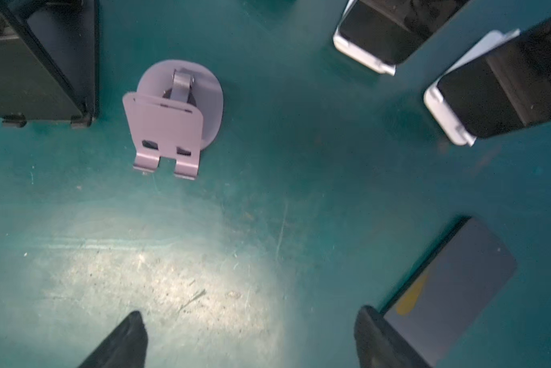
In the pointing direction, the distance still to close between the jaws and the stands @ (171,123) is 146 mm.
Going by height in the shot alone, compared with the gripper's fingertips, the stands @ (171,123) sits higher.
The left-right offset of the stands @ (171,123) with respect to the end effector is 59 mm left.
